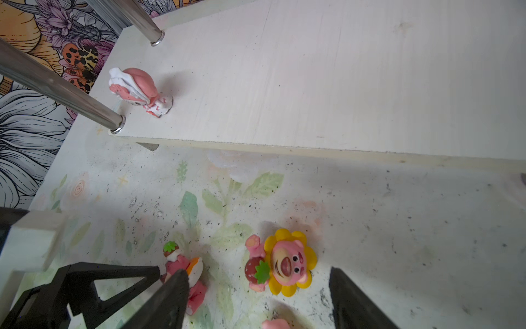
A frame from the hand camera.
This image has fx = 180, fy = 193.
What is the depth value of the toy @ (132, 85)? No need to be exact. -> Approximately 8 in.
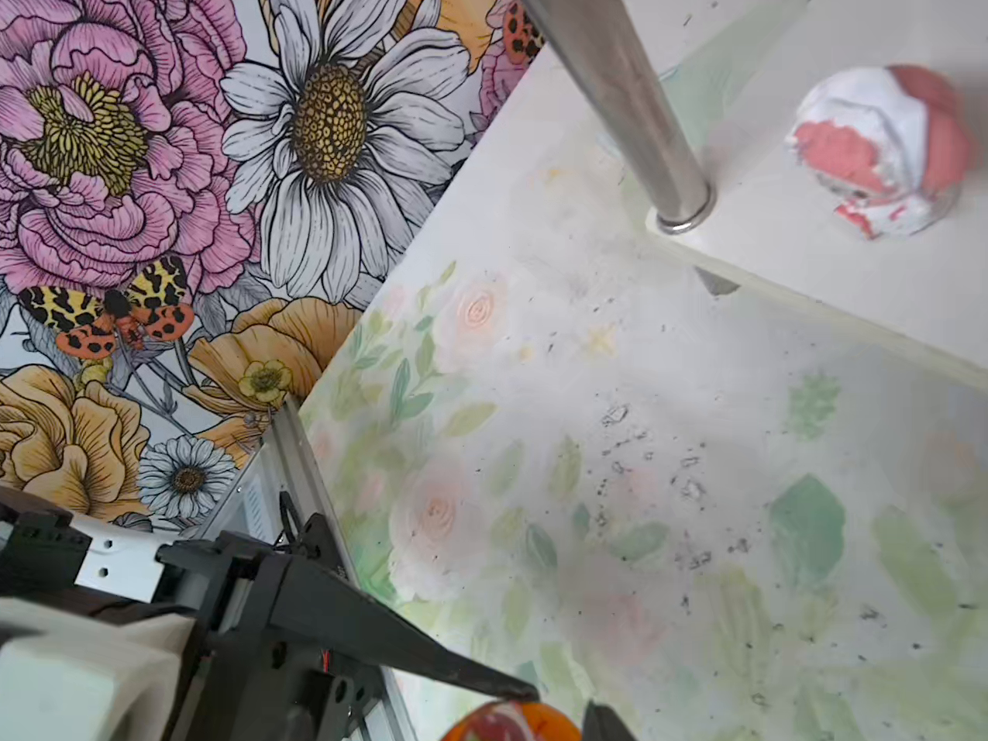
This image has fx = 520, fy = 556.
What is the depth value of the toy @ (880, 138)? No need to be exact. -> Approximately 7 in.
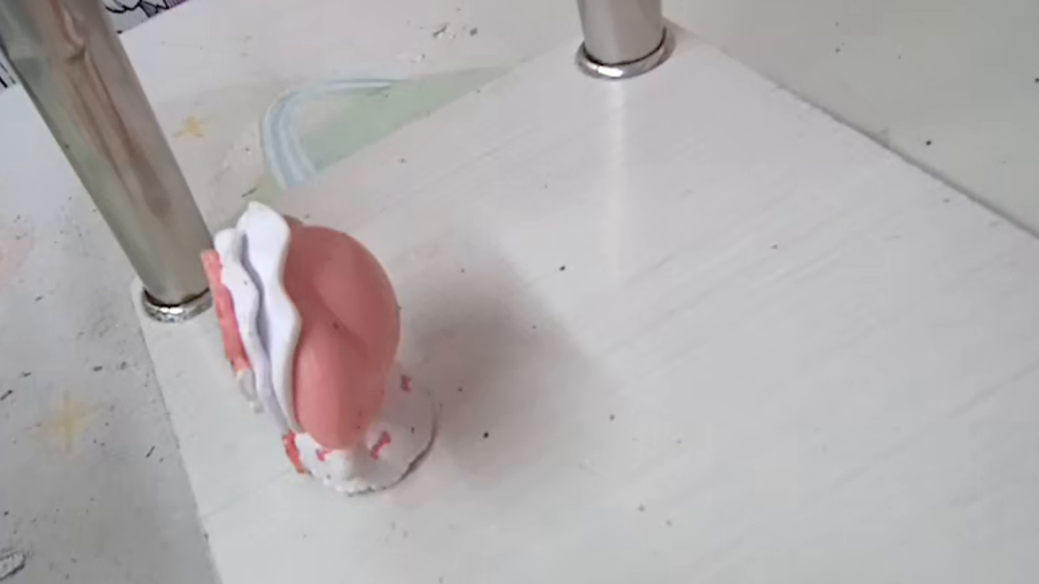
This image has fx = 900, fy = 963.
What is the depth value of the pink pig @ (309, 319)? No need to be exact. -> Approximately 7 in.
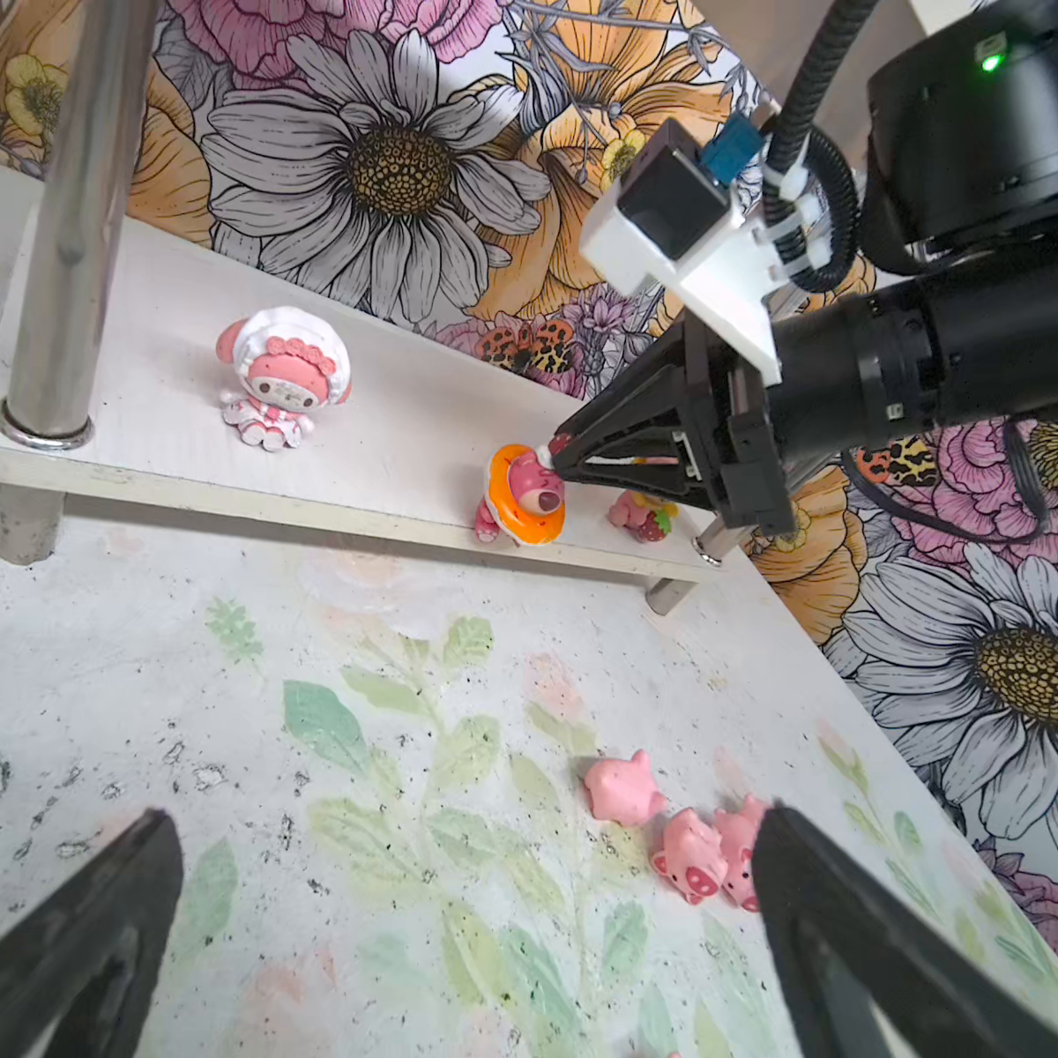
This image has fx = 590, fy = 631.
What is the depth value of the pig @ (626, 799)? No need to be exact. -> Approximately 13 in.
